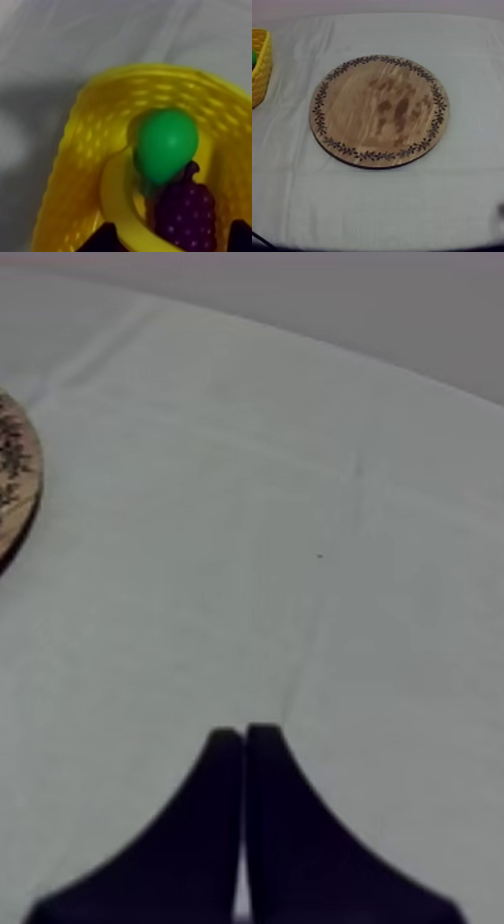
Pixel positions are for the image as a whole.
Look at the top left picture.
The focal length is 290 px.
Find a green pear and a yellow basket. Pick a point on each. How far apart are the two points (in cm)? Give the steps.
Green pear: at (166, 145), depth ≈ 27.3 cm
Yellow basket: at (245, 112), depth ≈ 25.9 cm
Offset in the image plane ≈ 7.9 cm
Depth offset = 27.3 - 25.9 = 1.4 cm
Distance = √(offset in the image plane² + depth offset²) = √(7.9² + 1.4²) = 8.0 cm
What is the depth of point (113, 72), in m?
0.24
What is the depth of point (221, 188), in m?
0.30
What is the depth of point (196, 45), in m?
0.37
